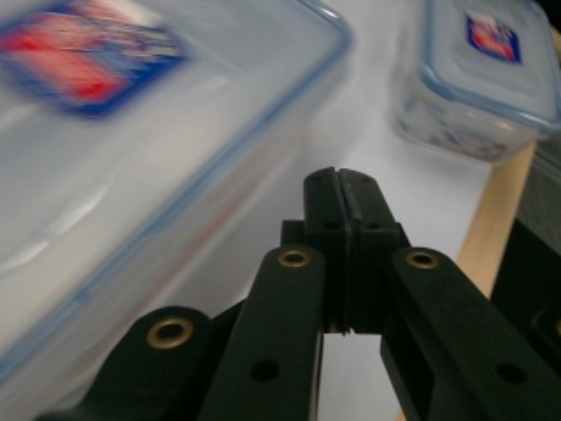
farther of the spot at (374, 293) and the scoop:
can't see any scoop
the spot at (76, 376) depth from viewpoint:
15.6 cm
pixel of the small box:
(486, 74)
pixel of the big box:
(69, 176)
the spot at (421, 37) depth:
20.7 cm
